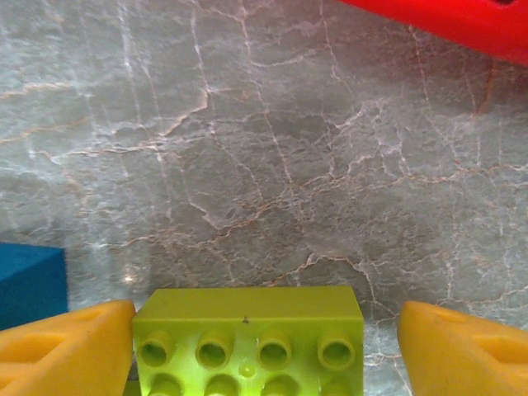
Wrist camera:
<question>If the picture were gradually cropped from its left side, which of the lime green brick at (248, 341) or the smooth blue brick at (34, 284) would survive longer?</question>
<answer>the lime green brick</answer>
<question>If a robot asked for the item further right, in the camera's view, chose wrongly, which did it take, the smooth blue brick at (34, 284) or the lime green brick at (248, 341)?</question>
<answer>the smooth blue brick</answer>
